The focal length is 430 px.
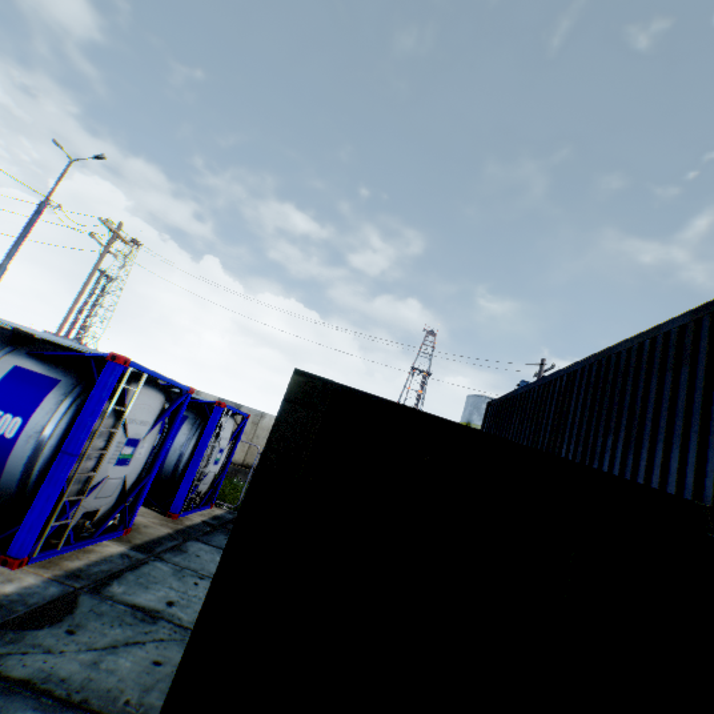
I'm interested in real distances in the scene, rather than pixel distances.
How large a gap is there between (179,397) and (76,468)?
8.41ft

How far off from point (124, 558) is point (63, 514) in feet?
4.59

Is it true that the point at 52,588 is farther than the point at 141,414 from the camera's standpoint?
No

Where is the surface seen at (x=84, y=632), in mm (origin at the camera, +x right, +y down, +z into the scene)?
(-2997, 3030, 5032)

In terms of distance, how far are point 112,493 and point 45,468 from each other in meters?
1.67

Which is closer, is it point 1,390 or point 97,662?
point 97,662

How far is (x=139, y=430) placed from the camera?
7.80 meters

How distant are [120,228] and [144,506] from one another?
15238 millimetres

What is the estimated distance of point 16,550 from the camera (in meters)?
5.98

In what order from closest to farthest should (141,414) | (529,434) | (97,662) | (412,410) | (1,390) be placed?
(412,410) → (97,662) → (1,390) → (141,414) → (529,434)

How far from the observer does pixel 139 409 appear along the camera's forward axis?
770cm

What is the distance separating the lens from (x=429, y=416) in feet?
7.98

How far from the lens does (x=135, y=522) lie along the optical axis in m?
9.63

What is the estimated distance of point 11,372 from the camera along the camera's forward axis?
22.0 feet

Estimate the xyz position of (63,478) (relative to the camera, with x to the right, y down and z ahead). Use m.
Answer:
(-4.06, 1.67, 6.24)

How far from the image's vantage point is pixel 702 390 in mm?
5012

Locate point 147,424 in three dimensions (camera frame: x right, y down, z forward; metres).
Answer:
(-3.80, 1.20, 8.06)

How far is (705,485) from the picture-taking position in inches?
180

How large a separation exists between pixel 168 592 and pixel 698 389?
789cm

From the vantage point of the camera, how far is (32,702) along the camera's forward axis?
3.81 metres

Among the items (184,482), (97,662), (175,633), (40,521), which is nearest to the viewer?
(97,662)

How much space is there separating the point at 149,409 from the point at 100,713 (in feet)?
16.2

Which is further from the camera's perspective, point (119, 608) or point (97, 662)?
point (119, 608)
